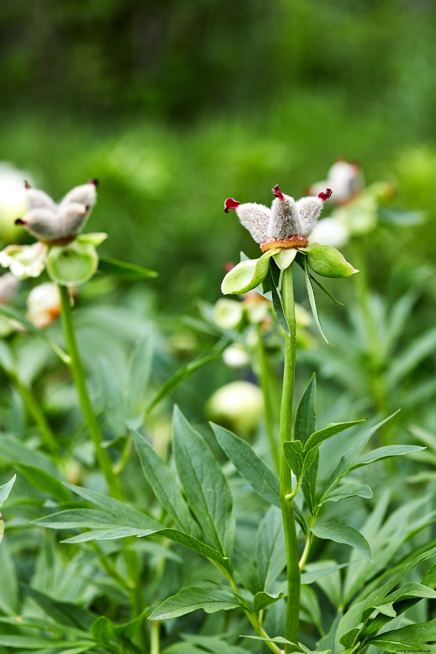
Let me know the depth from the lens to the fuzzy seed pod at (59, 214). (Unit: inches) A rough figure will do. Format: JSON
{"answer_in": 17}

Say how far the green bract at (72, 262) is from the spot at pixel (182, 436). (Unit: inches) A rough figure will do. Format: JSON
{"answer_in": 4}

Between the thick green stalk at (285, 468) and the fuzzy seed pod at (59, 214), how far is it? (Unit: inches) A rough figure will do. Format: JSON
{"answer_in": 7}

